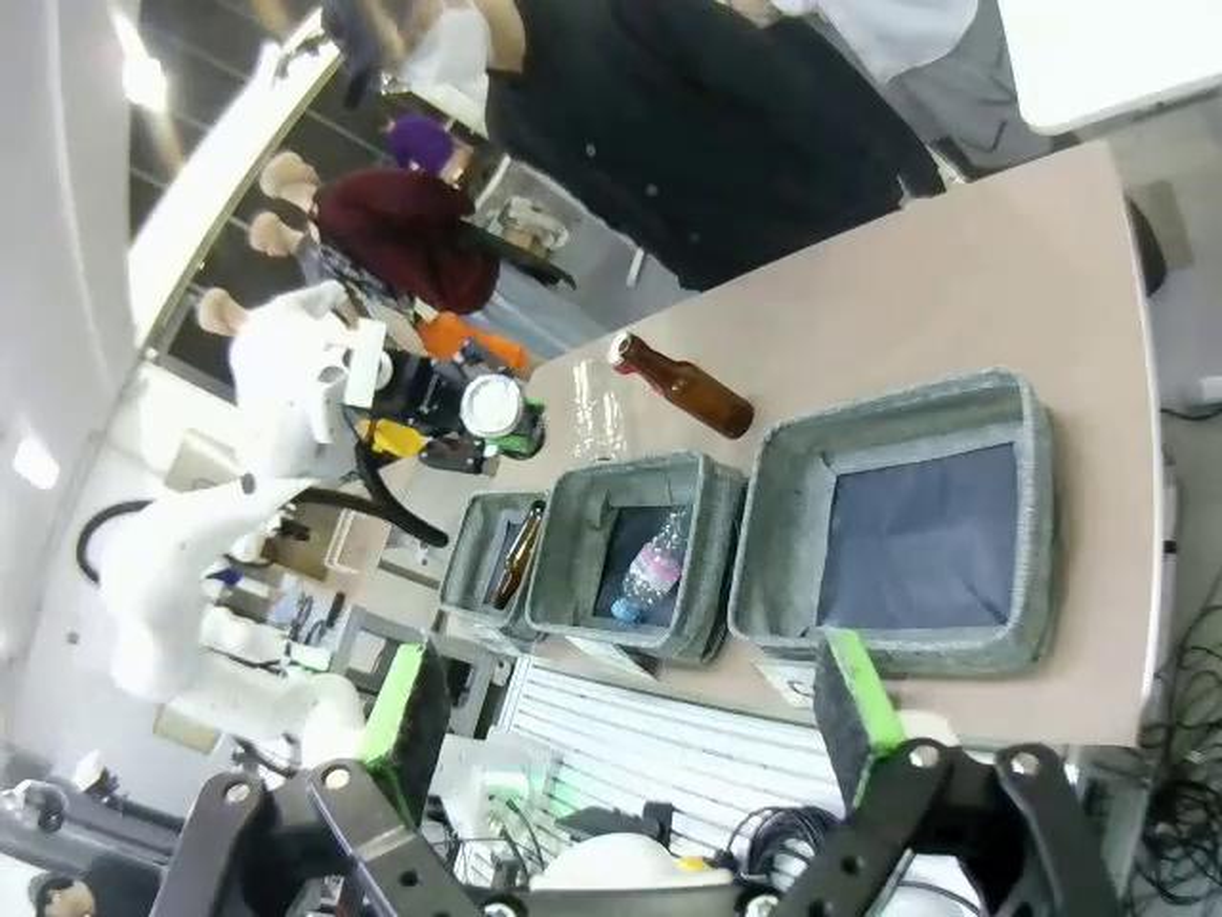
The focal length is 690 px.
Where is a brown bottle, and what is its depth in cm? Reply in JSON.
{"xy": [680, 381], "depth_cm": 80.6}
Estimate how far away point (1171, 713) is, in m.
0.914
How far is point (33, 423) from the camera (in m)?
3.037
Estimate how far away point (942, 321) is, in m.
0.652
